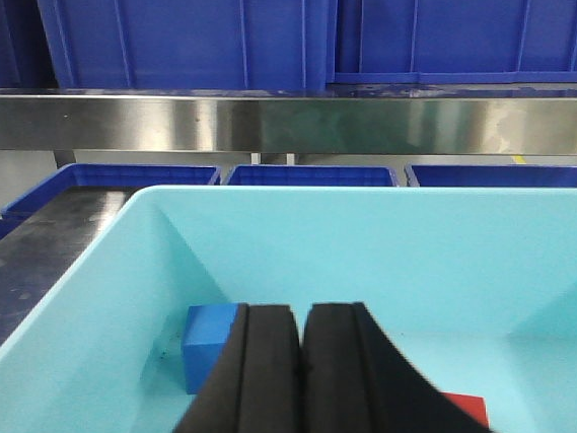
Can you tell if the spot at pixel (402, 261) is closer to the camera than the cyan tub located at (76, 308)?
No
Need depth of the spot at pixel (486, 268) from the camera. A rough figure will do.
0.30 metres
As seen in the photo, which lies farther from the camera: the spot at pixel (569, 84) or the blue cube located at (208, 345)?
The spot at pixel (569, 84)
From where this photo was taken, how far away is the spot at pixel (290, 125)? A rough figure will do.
0.52 metres
